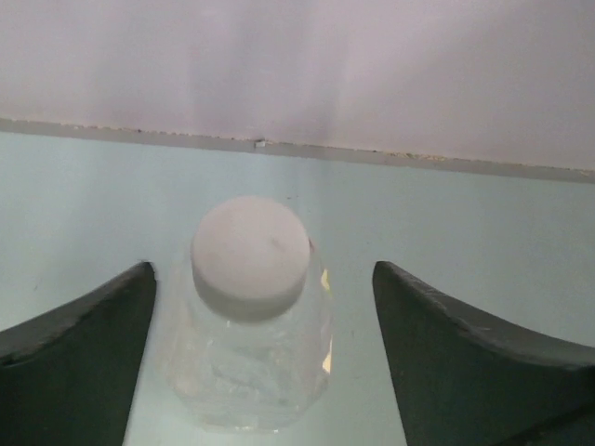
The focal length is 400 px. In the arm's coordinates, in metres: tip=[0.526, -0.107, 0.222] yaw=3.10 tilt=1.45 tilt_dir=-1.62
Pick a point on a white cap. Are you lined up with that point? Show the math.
White cap: at (251, 243)
Going straight down, the gripper lands at: (263, 271)
Offset right in the picture ≈ -0.005 m
Offset up in the picture ≈ -0.003 m
Picture right, in the arm's axes = (cos(yaw), sin(yaw)) = (cos(3.10), sin(3.10)) = (-0.999, 0.042)
Picture up, in the arm's axes = (-sin(yaw), cos(yaw)) = (-0.042, -0.999)
Move = offset right × picture right + offset up × picture up = -0.005 × (-0.999, 0.042) + (-0.003) × (-0.042, -0.999) = (0.005, 0.003) m
Target = tip + move = (0.526, -0.107) + (0.005, 0.003) = (0.531, -0.104) m
Length of the move = √(0.005² + 0.003²) = 0.006 m
Lined up (within 0.02 m)? 0.006 < 0.02, so yes
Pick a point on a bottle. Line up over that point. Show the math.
Bottle: at (245, 299)
Going straight down, the gripper lands at: (263, 271)
Offset right in the picture ≈ -0.006 m
Offset up in the picture ≈ -0.019 m
Picture right, in the arm's axes = (cos(yaw), sin(yaw)) = (cos(3.10), sin(3.10)) = (-0.999, 0.042)
Picture up, in the arm's axes = (-sin(yaw), cos(yaw)) = (-0.042, -0.999)
Move = offset right × picture right + offset up × picture up = -0.006 × (-0.999, 0.042) + (-0.019) × (-0.042, -0.999) = (0.007, 0.019) m
Target = tip + move = (0.526, -0.107) + (0.007, 0.019) = (0.533, -0.088) m
Length of the move = √(0.007² + 0.019²) = 0.02025 m
Lined up before the move (within 0.02 m)? 0.02025 ≥ 0.02, so no
